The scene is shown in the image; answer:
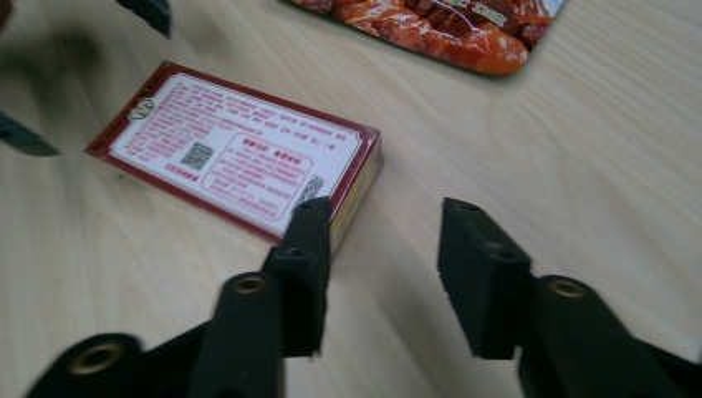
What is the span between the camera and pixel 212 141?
151 mm

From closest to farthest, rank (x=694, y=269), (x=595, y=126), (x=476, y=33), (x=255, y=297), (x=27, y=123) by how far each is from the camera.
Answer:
(x=255, y=297) → (x=694, y=269) → (x=595, y=126) → (x=476, y=33) → (x=27, y=123)

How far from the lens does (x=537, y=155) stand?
0.153 m

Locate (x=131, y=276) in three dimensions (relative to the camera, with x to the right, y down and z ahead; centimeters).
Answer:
(-9.7, 3.4, 15.9)

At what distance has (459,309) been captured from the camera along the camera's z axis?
85mm

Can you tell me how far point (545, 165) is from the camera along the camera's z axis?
151 millimetres

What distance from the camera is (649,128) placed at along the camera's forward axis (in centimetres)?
15.1

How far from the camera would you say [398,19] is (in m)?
0.191

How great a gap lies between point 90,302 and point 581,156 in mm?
220

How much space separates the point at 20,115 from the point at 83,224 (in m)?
0.103

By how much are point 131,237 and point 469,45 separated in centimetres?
18.6

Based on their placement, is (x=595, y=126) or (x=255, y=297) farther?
(x=595, y=126)

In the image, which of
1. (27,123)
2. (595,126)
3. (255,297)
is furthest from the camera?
(27,123)

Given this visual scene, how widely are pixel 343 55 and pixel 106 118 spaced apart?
0.458 feet

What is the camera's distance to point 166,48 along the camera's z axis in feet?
0.728

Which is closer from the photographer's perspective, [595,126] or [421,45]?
[595,126]

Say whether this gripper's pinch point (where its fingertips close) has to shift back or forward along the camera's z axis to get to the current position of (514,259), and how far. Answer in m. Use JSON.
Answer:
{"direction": "back", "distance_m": 0.044}

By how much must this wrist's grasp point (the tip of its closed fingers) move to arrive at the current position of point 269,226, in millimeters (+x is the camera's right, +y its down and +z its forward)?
(-38, 3, 18)

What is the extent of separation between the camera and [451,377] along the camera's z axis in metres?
0.123

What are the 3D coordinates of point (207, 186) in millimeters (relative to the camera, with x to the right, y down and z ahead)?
(-56, -5, 142)

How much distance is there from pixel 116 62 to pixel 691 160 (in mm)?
303

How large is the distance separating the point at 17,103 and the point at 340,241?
230mm

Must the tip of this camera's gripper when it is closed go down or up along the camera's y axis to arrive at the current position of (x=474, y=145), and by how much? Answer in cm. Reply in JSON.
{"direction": "up", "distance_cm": 3.0}

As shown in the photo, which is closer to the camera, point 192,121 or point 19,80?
point 192,121

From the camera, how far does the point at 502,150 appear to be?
0.513ft

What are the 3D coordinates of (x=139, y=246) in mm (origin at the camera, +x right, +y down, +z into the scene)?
(-97, 22, 165)

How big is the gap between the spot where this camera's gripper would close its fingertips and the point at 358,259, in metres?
0.038
